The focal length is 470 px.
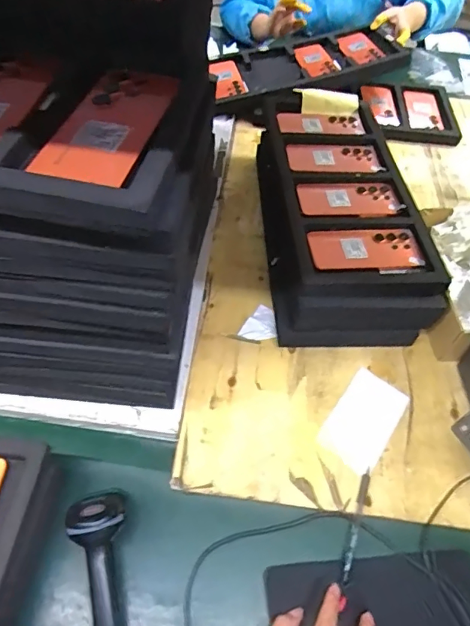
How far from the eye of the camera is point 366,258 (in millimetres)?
706

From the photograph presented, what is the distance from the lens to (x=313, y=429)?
67.2 centimetres

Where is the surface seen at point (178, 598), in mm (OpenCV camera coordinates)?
(-65, 328, 571)

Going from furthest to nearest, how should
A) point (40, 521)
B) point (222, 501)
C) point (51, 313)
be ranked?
point (222, 501), point (40, 521), point (51, 313)

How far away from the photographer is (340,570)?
0.589 metres

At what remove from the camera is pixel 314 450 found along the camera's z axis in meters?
0.656

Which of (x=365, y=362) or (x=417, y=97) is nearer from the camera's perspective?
(x=365, y=362)

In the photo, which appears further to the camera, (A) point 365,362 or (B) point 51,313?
(A) point 365,362

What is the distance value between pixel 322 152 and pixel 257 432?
0.514 m

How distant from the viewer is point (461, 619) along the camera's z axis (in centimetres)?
57.0

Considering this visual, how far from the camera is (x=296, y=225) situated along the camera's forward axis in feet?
2.438

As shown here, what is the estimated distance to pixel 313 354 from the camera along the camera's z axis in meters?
0.748

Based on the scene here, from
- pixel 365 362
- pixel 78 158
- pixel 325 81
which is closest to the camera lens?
pixel 78 158

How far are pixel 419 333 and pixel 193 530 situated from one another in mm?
447

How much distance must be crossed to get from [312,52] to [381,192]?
20.67 inches

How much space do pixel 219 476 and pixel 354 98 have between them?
29.86 inches

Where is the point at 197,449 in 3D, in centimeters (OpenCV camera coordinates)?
(-5.0, 18.3, 65.1)

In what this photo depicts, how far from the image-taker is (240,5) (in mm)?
1327

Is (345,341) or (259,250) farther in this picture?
(259,250)

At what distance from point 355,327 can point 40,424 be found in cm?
47.4

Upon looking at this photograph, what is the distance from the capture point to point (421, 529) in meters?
0.618

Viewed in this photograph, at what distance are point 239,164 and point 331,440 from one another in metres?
0.599

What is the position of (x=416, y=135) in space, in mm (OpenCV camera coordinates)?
(419, -411, 1066)
